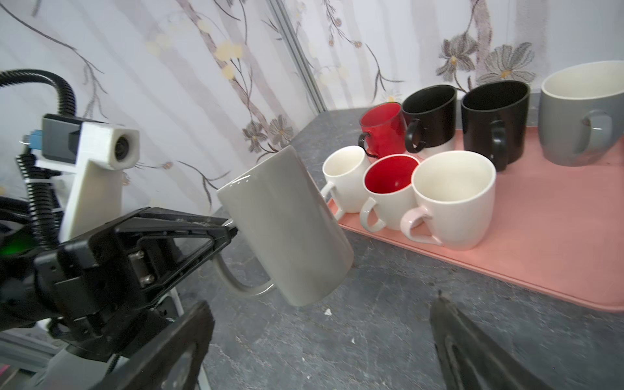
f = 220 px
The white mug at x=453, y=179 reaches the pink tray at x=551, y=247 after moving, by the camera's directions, 89 millimeters right, 72 millimeters down and 34 millimeters back.
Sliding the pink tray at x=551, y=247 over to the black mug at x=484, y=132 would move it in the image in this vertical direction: up.
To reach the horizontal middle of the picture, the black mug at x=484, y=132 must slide left.
